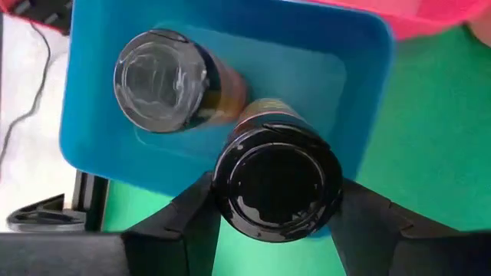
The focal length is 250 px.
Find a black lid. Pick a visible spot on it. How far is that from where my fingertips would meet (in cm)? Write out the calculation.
Where the fingertips would meet: pixel (270, 184), depth ≈ 11.0 cm
Black lid: pixel (278, 175), depth ≈ 8.5 cm
Ahead = object depth - fingertip depth = 8.5 - 11.0 = -2.5 cm
Right of the fingertips ≈ 0.0 cm
Down from the fingertips ≈ -0.7 cm
Total distance = √(ahead² + right² + down²) = √((-2.5)² + 0.0² + (-0.7)²) = 2.6 cm
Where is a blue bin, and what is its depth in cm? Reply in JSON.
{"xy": [308, 50], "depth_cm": 19.4}
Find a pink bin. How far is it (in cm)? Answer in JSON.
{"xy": [440, 14], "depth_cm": 13.9}
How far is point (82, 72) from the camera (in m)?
0.163
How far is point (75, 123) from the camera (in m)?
0.169
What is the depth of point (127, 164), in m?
0.181
